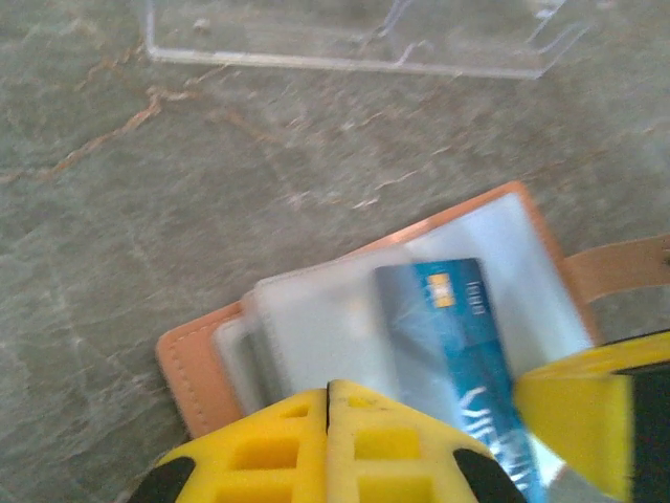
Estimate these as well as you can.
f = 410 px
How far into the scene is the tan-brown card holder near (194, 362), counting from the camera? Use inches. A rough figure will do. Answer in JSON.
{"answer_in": 4}
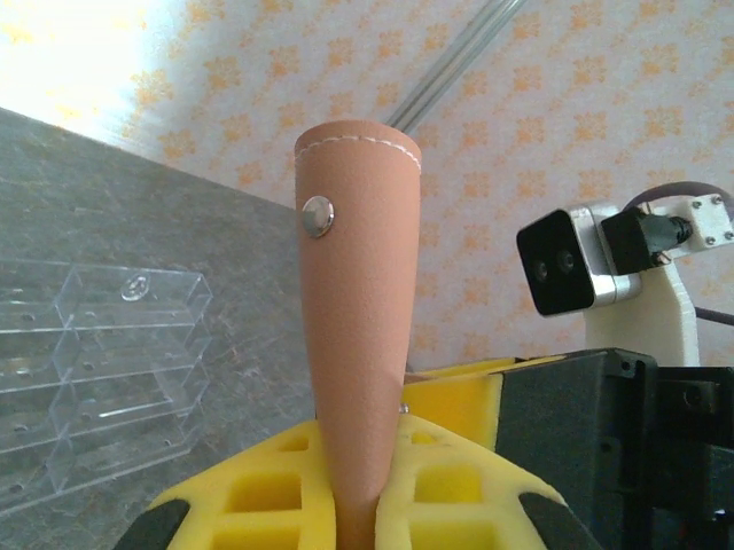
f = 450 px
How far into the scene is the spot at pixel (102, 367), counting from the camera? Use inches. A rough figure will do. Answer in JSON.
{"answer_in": 12}
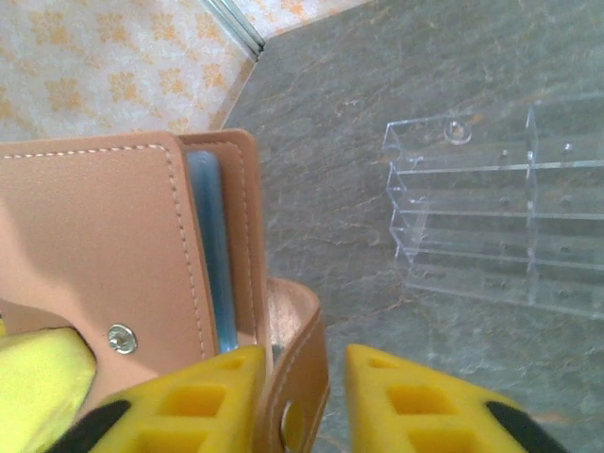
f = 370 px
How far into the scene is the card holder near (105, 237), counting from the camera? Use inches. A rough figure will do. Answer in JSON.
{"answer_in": 4}
